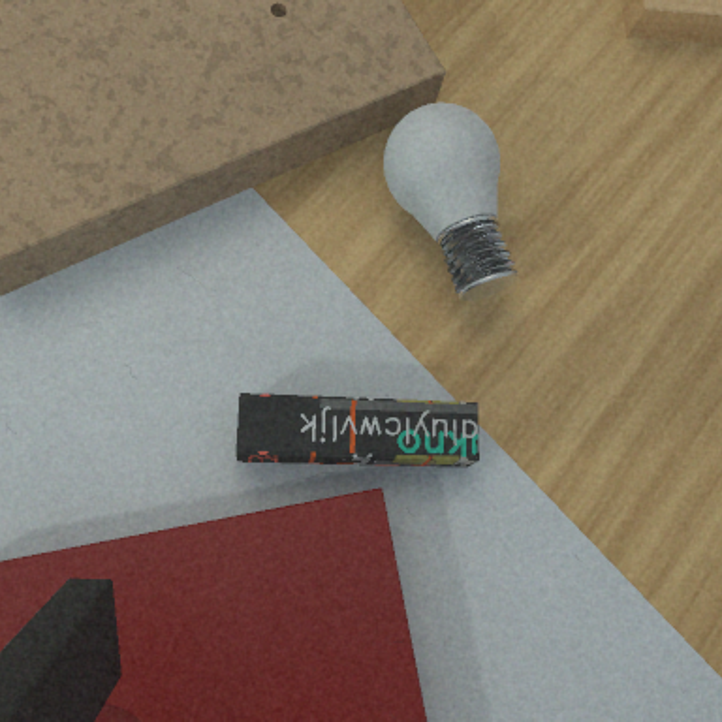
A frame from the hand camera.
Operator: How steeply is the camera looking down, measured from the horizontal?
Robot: Approximately 74 deg
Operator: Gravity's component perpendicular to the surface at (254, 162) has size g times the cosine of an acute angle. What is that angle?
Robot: Approximately 89 deg
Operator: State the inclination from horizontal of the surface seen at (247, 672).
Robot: Approximately 0 deg
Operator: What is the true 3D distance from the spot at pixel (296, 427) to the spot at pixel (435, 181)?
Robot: Approximately 6.9 cm
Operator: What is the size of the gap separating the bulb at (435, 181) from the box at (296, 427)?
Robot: Approximately 2.7 cm
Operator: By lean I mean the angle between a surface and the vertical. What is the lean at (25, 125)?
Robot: Approximately 90 deg
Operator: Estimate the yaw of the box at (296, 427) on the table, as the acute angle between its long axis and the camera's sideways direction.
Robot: Approximately 1 deg
